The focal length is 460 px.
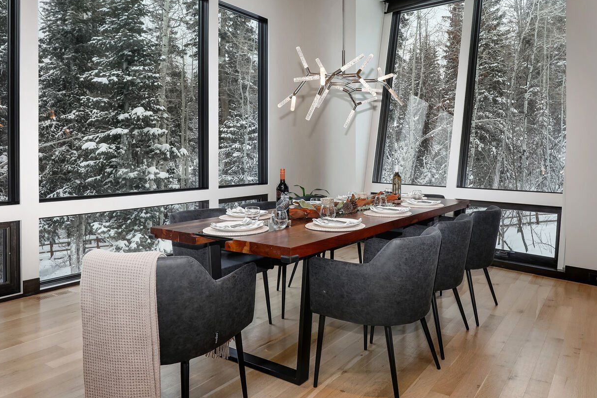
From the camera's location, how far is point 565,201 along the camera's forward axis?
151 inches

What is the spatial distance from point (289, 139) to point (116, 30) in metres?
2.30

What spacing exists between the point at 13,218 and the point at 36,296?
24.6 inches

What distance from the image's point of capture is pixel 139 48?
14.2ft

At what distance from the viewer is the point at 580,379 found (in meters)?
2.19

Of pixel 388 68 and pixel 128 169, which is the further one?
pixel 388 68

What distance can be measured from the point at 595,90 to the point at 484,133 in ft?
4.00

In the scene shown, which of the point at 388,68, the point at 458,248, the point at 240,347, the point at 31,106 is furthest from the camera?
the point at 388,68

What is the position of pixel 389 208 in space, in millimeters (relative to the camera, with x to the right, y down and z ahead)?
(625, 63, 3073)

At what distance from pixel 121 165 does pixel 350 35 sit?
9.57 ft

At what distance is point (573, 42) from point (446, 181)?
1.87 meters

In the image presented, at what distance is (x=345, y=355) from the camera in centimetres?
263

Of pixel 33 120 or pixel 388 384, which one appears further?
pixel 33 120

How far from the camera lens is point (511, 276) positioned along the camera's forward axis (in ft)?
13.6

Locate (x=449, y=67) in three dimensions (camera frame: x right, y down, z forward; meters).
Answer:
(1.72, -1.49, 4.96)

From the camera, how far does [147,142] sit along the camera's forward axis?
4.43 meters

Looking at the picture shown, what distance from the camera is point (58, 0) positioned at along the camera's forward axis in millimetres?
3810

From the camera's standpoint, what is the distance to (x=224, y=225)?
8.07 feet

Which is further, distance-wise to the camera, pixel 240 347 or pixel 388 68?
pixel 388 68

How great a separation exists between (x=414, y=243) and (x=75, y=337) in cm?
217

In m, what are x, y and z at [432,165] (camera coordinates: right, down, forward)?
(1.54, -0.39, 5.10)

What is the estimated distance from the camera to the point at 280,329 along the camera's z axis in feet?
10.0

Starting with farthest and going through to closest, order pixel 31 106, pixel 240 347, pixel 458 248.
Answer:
1. pixel 31 106
2. pixel 458 248
3. pixel 240 347
